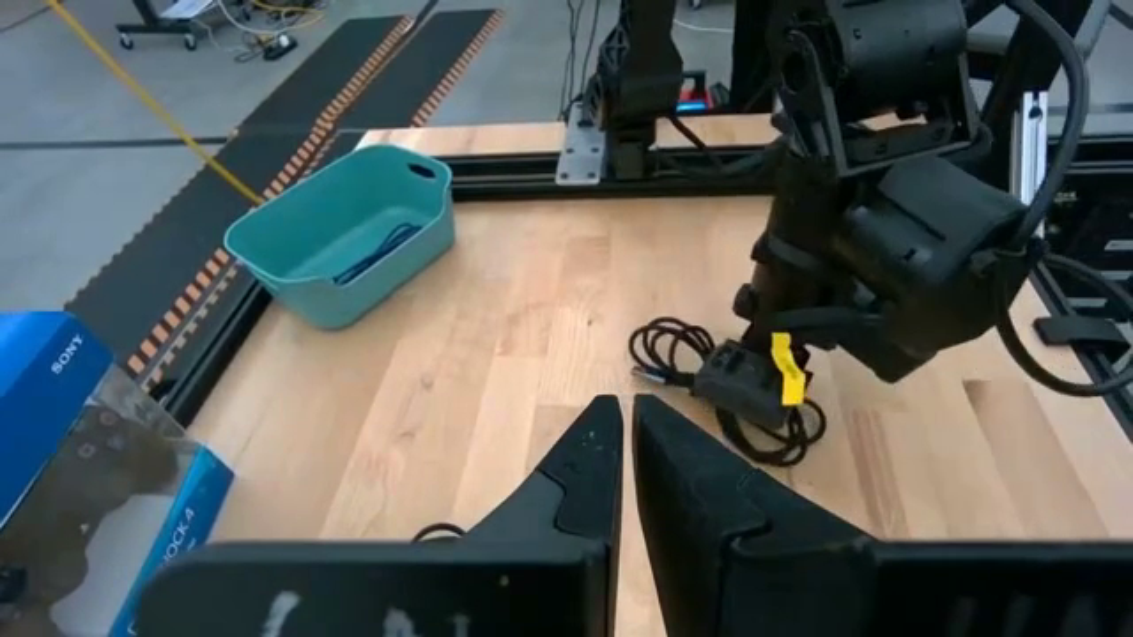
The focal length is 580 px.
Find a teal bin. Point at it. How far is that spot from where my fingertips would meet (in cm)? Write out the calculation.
Where the fingertips would meet: at (624, 424), depth ≈ 11.0 cm
Teal bin: at (308, 241), depth ≈ 60.8 cm
Ahead = object depth − fingertip depth = 60.8 − 11.0 = 49.8 cm
Right of the fingertips ≈ -28.9 cm
Down from the fingertips ≈ -10.7 cm
Distance = √(ahead² + right² + down²) = √(49.8² + (-28.9)² + (-10.7)²) = 58.6 cm
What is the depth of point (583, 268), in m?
0.572
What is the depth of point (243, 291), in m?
0.571
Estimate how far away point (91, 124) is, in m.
2.991
